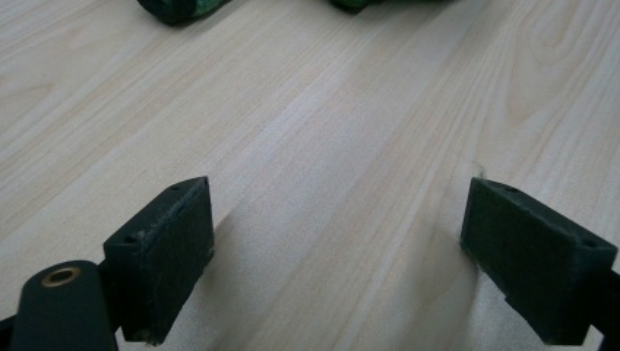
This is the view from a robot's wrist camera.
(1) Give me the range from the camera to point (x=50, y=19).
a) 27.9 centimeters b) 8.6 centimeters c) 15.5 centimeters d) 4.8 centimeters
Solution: c) 15.5 centimeters
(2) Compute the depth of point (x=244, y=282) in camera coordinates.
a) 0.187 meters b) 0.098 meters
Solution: b) 0.098 meters
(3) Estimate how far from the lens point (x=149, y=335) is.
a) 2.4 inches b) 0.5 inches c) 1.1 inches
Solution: a) 2.4 inches
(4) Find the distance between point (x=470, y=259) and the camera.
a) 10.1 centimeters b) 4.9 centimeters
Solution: a) 10.1 centimeters
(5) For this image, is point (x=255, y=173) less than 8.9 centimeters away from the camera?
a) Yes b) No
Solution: b) No
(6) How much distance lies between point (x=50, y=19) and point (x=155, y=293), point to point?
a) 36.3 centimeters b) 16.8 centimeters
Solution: b) 16.8 centimeters
